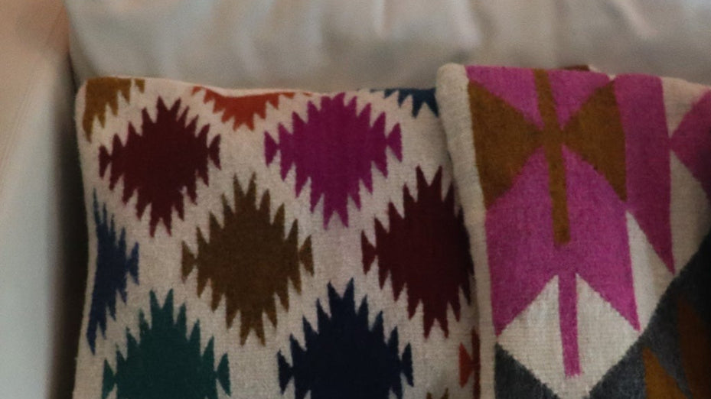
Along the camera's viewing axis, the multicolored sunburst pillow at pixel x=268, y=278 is 1.3 m out.
